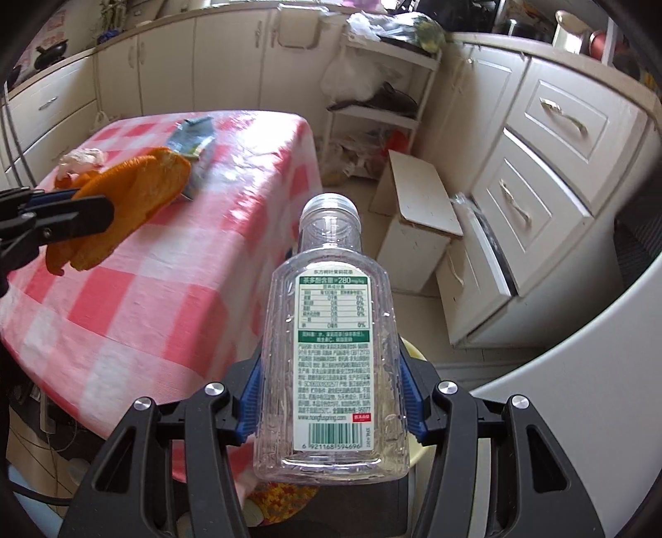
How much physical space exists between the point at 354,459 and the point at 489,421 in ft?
0.151

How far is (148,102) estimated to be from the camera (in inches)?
28.98

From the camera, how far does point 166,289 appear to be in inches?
5.51

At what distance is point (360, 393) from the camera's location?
0.080m

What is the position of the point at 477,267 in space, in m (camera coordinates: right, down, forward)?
(0.290, -0.023, 0.450)

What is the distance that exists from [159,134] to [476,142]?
2.184 feet

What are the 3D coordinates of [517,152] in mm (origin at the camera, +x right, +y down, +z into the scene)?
(361, -245, 354)

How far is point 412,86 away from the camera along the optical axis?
746 millimetres

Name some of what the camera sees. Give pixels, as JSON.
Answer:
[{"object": "clear plastic bottle", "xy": [331, 364]}]

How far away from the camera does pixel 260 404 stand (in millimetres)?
82

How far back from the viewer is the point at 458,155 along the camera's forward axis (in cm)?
57.9

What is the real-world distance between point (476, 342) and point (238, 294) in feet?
1.721

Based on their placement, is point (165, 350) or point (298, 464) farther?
point (165, 350)

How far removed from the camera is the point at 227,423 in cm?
6.4

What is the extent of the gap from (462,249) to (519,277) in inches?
6.39

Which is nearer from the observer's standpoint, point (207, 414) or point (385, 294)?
point (207, 414)

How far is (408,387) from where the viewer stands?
0.272ft

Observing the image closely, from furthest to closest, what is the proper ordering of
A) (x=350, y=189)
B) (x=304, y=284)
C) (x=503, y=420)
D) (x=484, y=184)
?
1. (x=350, y=189)
2. (x=484, y=184)
3. (x=304, y=284)
4. (x=503, y=420)
